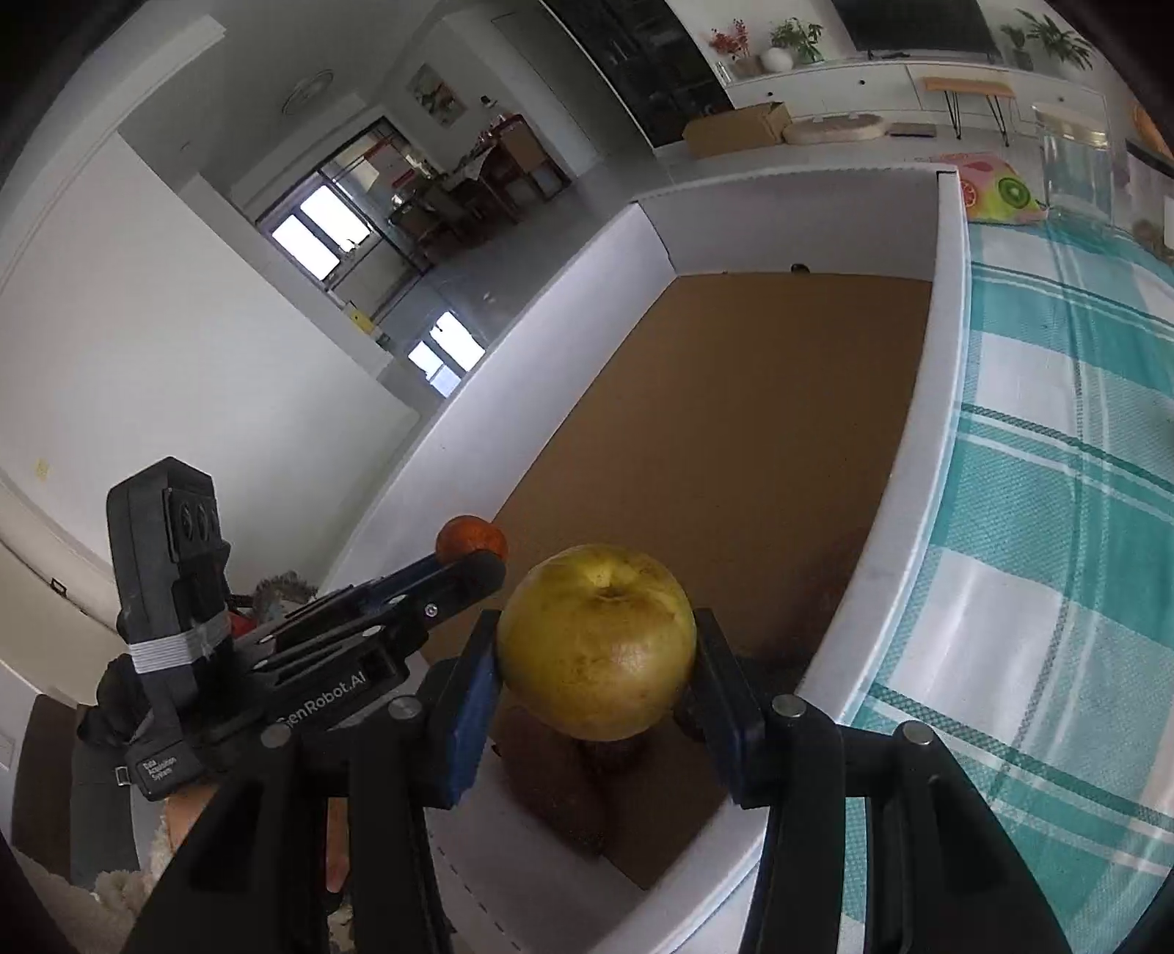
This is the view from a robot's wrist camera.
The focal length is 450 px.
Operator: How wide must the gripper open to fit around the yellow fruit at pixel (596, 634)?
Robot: Somewhere near 45 mm.
